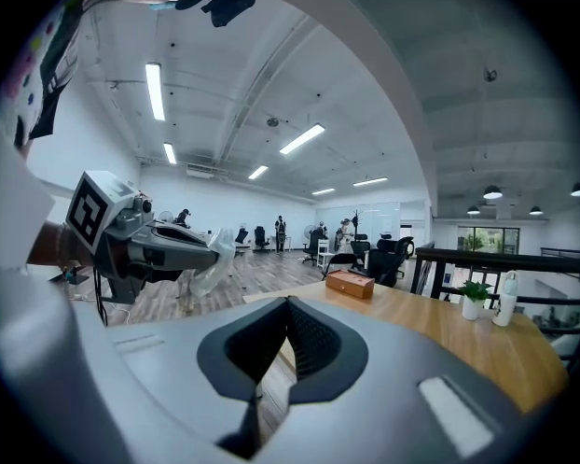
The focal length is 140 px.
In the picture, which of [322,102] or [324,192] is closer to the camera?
[322,102]

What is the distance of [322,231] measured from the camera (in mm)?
4956

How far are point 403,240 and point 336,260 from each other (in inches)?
45.36

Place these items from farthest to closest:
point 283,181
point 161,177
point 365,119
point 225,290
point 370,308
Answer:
point 283,181 > point 161,177 > point 365,119 > point 225,290 > point 370,308

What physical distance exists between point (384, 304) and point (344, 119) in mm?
3783

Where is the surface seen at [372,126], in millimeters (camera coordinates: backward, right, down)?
(-2737, 2077, -2625)

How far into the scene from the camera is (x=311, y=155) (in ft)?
14.892

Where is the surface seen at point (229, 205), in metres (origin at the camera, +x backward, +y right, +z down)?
(-5.493, -2.483, -1.077)

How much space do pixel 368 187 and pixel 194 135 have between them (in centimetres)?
644.2

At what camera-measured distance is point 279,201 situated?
262.65 inches

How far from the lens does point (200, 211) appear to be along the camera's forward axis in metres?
4.864

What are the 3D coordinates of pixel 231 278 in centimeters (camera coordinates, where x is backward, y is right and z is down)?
(-278.1, -123.1, 99.3)

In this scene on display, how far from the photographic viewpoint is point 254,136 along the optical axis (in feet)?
11.567

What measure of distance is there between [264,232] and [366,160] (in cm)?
510.8

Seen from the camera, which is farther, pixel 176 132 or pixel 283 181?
pixel 283 181

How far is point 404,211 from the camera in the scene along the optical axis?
14.297 feet

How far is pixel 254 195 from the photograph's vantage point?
6.039m

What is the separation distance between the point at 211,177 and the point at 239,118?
125.93 inches

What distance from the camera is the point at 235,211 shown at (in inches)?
221.29

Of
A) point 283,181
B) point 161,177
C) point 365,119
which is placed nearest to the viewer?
point 365,119

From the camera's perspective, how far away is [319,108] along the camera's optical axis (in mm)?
2445

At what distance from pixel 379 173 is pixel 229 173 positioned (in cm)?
586.6

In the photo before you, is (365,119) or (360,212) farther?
(360,212)
